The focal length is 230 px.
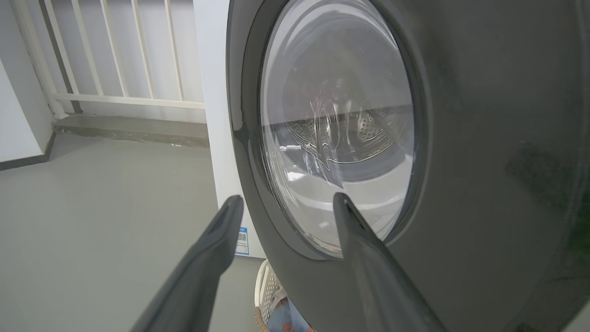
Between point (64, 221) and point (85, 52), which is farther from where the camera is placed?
point (85, 52)

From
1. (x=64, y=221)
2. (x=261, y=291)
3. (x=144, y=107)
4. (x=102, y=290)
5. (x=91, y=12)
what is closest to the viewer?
(x=261, y=291)

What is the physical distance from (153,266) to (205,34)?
597 mm

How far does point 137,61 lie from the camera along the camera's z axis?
1.211 meters

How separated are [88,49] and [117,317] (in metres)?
1.376

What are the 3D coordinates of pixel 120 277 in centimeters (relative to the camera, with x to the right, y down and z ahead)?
(-44.9, 30.1, 57.3)

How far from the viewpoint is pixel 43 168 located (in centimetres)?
100.5

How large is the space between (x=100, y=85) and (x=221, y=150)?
1.309m

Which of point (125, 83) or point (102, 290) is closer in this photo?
point (102, 290)

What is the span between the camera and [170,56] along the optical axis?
3.909 feet

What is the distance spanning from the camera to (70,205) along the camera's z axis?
0.798 m

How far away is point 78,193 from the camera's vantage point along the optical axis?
2.826ft

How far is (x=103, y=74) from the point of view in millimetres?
1245

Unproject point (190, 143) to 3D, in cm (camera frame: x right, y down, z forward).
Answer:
(-58.5, -9.9, 127.3)

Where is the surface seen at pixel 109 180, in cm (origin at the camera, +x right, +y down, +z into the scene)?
(-79.1, 8.3, 95.1)

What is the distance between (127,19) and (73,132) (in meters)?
0.761

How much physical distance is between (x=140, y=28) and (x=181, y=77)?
29.9cm

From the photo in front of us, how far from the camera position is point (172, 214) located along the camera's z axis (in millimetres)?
795

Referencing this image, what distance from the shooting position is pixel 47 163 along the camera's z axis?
104.4 centimetres

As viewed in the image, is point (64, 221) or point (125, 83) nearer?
point (64, 221)

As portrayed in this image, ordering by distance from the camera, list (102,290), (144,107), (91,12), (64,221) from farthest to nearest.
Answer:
1. (144,107)
2. (91,12)
3. (64,221)
4. (102,290)

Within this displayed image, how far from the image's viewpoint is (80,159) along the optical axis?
3.609 feet

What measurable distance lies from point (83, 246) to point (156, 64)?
0.973 metres
